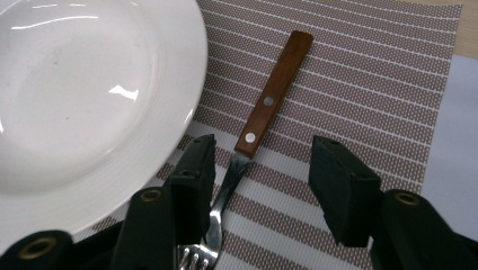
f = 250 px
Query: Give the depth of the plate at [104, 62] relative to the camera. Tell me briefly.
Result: Looking through the camera, the plate at [104, 62] is about 186 mm away.
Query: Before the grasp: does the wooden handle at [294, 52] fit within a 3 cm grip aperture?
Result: yes
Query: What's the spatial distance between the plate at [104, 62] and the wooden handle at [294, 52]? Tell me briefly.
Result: Going straight from the plate at [104, 62] to the wooden handle at [294, 52] covers 143 mm.
